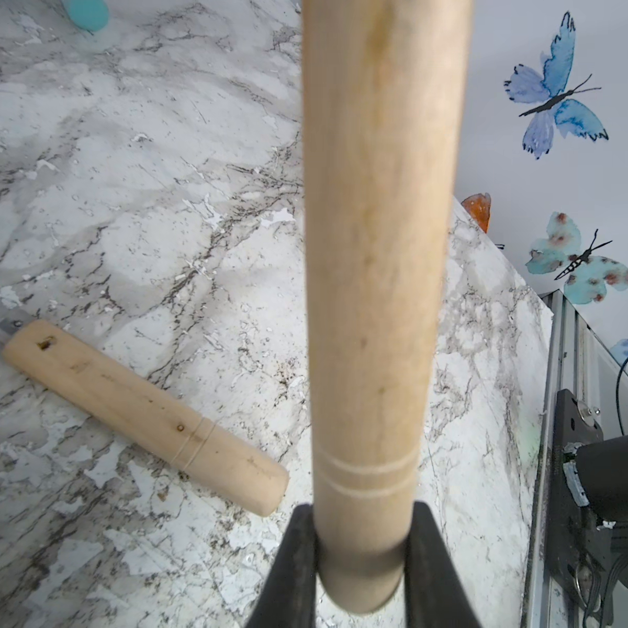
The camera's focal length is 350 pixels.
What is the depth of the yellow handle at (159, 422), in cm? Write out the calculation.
Actual size ≈ 12.6 cm
Endpoints: (15, 333), (281, 498)
Apparent size = √((281 − 15)² + (498 − 333)²) = 313 px
Distance from the camera = focal length × actual size ÷ apparent size = 350 × 12.6 ÷ 313 = 14.1 cm
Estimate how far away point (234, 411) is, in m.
0.192
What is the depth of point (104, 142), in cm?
21.7
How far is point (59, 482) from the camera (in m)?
0.140
